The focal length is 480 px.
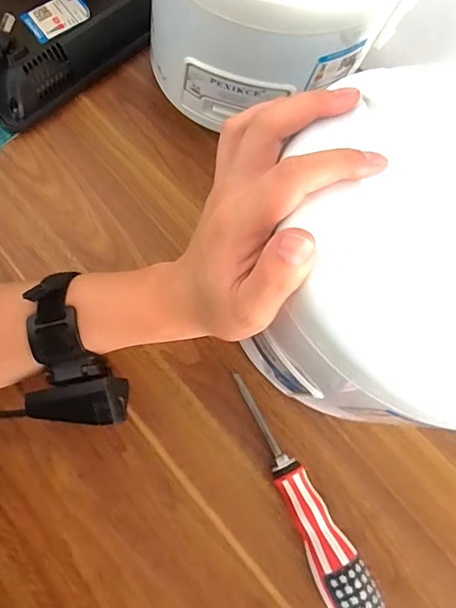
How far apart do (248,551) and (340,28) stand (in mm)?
390

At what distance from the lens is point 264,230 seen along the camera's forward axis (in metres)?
0.260

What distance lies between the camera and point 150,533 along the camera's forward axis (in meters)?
0.411

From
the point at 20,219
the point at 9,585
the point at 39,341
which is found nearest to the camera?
the point at 39,341

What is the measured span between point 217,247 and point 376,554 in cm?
28.7

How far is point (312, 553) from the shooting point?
40.6cm

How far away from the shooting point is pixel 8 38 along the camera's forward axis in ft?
1.280

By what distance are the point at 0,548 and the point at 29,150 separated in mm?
341

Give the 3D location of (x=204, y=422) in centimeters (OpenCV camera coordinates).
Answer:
(-2.6, 8.8, 43.5)

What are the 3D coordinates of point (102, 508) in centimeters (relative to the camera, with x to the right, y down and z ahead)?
(-10.3, 14.8, 41.0)

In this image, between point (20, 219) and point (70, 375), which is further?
point (20, 219)

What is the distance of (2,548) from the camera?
0.389 meters

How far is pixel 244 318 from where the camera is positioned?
0.907 feet

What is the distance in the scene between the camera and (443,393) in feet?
0.920

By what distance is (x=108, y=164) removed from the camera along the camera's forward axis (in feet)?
1.495

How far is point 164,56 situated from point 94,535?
0.409 meters

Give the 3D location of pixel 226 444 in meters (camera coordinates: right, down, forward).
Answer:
(-0.007, 0.103, 0.435)

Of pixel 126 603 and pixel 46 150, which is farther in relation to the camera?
pixel 46 150

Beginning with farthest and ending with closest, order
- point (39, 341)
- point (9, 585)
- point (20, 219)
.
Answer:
1. point (20, 219)
2. point (9, 585)
3. point (39, 341)

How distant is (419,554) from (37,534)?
288 millimetres

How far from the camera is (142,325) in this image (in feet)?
1.049

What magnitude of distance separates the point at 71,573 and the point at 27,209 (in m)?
0.294

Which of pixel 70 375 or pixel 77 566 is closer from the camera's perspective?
pixel 70 375
